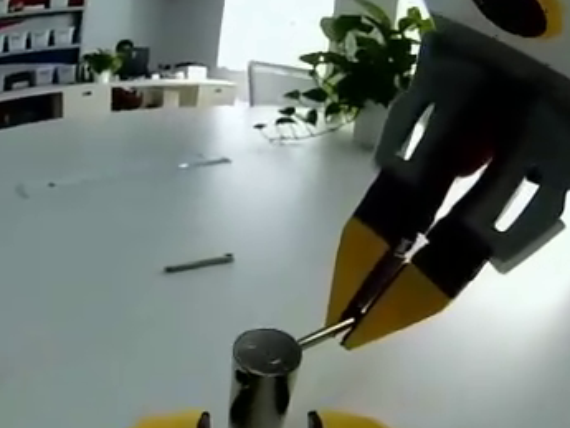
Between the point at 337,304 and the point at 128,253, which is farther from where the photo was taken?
the point at 128,253

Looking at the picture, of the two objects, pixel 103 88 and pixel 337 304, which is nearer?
pixel 337 304

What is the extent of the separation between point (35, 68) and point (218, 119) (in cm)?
454.0

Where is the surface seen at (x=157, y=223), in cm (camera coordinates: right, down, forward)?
(-11.0, 0.7, 29.2)

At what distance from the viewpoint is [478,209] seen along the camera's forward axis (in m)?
0.107

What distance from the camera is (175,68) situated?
11.589 feet

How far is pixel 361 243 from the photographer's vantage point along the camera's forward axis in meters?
0.130

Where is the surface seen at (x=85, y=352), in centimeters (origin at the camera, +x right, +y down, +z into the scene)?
(-10.1, 6.9, 14.7)

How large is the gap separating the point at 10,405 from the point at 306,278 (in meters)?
0.203

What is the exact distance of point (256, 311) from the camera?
0.671 feet

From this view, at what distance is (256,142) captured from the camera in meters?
0.645

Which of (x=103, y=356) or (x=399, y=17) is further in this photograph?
(x=399, y=17)

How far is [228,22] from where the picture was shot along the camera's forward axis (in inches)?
156.34

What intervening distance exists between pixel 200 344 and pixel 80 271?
4.27 inches

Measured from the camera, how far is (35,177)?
0.366 metres

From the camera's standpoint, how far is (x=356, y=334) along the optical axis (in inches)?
5.00

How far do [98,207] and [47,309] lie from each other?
6.22 inches

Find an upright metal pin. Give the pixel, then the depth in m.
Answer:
(260,400), 0.087 m
